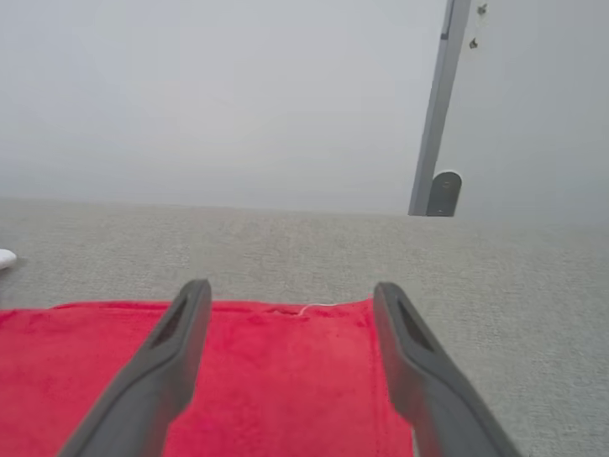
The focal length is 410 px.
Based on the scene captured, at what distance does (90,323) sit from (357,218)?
0.742 ft

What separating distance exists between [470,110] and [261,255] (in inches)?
15.74

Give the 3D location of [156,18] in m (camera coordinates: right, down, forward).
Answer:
(-0.173, -0.248, 0.470)

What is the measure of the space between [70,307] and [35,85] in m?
0.405

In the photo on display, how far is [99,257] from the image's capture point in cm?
32.1

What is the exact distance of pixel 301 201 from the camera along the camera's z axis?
2.050 ft

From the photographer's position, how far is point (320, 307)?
0.277m

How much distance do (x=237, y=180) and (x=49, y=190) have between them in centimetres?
30.0

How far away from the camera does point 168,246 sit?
0.334m

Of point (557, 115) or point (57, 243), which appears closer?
point (57, 243)

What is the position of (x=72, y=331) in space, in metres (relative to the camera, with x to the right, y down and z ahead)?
(-0.150, 0.067, 0.260)

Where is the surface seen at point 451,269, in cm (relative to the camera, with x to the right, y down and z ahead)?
(11.2, 3.1, 31.9)

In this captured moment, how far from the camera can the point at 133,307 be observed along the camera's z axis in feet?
0.901

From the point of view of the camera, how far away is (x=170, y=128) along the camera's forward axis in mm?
562

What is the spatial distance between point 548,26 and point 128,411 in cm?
60.2

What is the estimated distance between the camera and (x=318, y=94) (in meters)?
0.519

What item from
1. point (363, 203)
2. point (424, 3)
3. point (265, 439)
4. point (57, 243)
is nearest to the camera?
point (265, 439)

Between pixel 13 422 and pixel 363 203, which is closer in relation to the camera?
pixel 13 422

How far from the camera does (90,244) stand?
0.337m

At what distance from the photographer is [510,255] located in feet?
1.094

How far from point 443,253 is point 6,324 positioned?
0.319m

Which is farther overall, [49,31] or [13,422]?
[49,31]

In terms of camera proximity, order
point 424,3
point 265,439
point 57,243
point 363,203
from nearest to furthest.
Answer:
point 265,439, point 57,243, point 424,3, point 363,203
